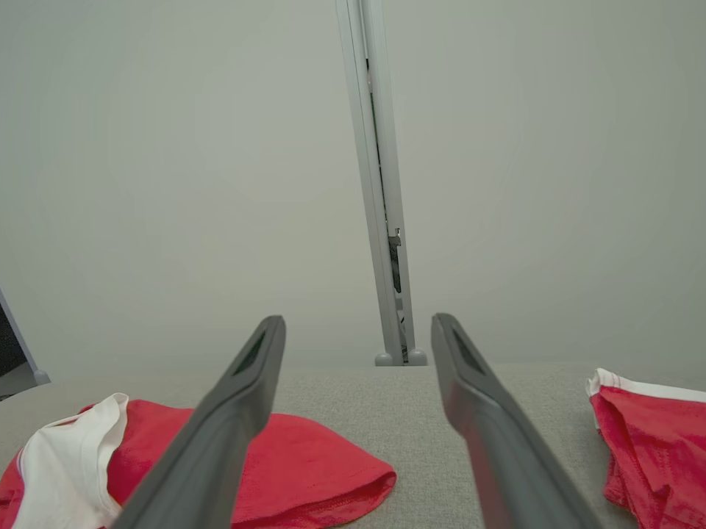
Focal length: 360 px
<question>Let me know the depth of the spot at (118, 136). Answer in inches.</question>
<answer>28.0 inches</answer>
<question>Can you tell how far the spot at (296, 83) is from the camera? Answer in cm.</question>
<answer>63.9 centimetres</answer>
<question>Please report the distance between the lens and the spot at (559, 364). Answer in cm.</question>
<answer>41.9 centimetres</answer>
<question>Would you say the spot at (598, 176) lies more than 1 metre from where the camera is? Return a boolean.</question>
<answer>False</answer>
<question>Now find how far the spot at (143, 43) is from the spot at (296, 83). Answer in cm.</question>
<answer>29.9 centimetres</answer>
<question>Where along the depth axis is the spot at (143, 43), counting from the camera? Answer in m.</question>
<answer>0.654 metres</answer>
